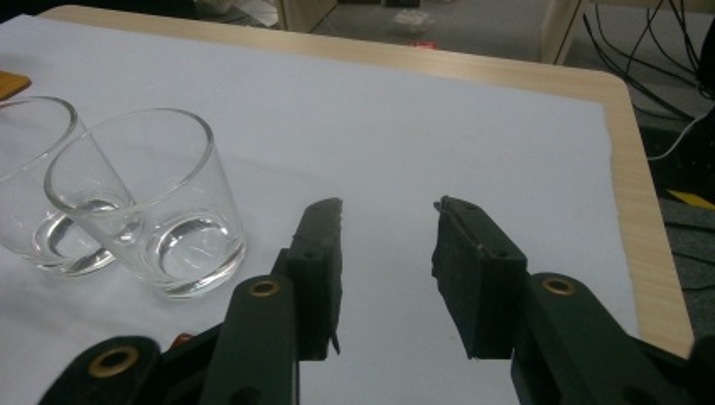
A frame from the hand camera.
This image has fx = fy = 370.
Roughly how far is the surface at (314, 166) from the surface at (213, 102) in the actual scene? 0.138 metres
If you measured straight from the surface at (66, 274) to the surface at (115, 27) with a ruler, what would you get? 0.438 metres
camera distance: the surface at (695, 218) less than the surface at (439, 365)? nope
